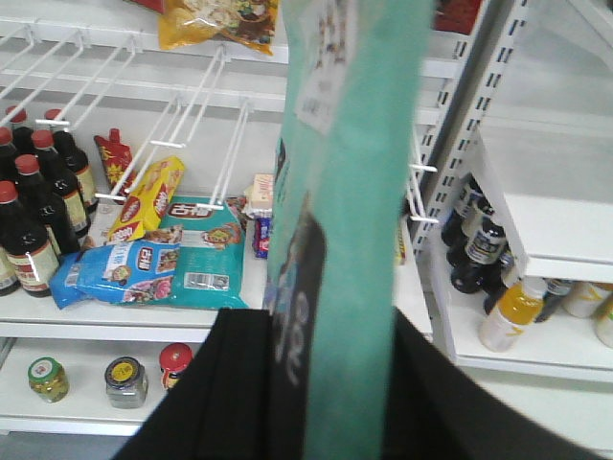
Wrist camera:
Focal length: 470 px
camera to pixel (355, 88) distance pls 0.076 metres.
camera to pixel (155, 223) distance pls 0.855 metres.
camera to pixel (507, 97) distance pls 0.881 metres.
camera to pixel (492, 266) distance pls 0.939 metres.
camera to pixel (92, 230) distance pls 0.919 metres.
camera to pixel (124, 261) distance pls 0.792 metres.
